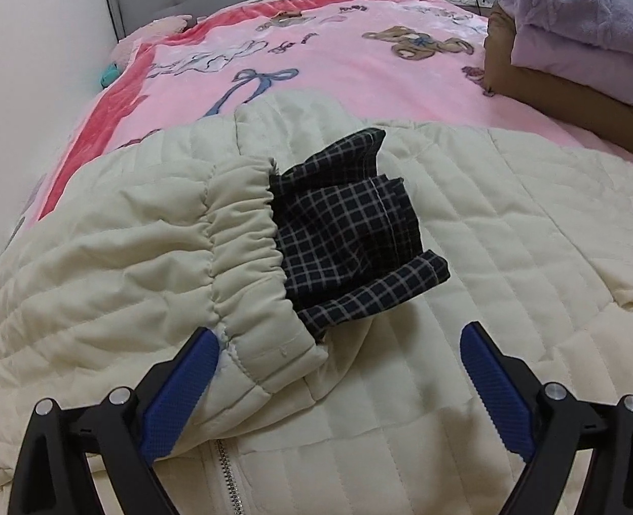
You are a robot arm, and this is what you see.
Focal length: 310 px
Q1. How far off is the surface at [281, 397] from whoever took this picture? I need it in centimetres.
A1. 12.6cm

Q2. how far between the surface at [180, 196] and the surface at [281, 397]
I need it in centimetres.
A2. 9.8cm

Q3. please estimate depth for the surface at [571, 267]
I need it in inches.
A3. 5.5in

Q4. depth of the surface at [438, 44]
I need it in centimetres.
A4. 45.9cm

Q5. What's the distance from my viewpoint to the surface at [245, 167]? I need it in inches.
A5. 5.3in

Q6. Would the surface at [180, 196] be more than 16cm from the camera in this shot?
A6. No

